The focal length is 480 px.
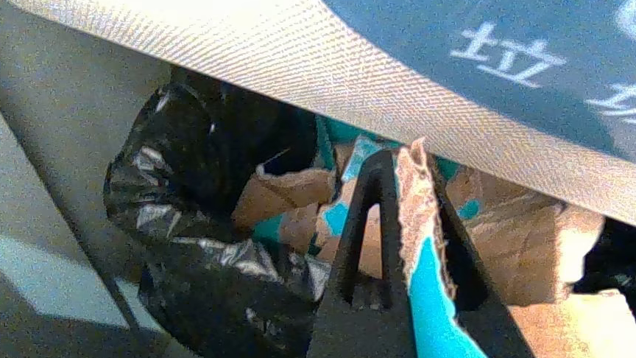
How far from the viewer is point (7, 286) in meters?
0.303

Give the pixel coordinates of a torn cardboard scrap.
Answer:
(438, 336)

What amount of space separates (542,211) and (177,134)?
0.623ft

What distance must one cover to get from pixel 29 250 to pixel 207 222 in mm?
167

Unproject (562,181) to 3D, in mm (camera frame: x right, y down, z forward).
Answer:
(75, 1, 140)

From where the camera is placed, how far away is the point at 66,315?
1.248 feet

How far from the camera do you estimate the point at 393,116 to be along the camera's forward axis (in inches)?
5.42

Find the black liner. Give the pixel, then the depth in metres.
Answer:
(192, 225), 0.209 metres

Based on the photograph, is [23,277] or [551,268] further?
[23,277]

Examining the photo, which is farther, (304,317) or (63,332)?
(63,332)

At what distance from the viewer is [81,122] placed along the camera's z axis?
31.5 centimetres

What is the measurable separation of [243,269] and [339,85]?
101 millimetres

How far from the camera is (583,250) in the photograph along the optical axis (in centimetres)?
22.5

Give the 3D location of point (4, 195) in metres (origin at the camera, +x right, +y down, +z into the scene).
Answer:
(-0.172, 0.009, 0.275)

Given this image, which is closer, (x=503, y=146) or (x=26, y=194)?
(x=503, y=146)

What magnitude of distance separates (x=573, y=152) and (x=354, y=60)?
2.49 inches

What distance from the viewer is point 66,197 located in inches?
13.00

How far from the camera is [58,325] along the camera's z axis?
37.4cm

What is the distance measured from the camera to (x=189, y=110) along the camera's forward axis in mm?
247
